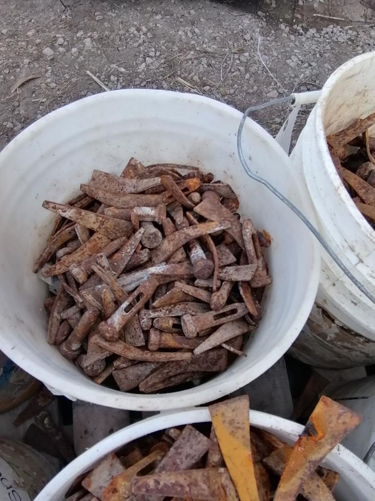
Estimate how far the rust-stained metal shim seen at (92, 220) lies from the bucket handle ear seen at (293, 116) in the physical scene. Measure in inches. 9.2 inches.
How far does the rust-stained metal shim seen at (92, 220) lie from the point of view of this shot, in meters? 0.661 meters.
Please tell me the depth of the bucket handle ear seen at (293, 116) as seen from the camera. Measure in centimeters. 67.1 centimeters.
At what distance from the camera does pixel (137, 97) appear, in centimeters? 66.3 centimeters.
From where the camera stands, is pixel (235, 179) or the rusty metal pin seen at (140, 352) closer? The rusty metal pin seen at (140, 352).
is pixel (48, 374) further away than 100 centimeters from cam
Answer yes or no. No.
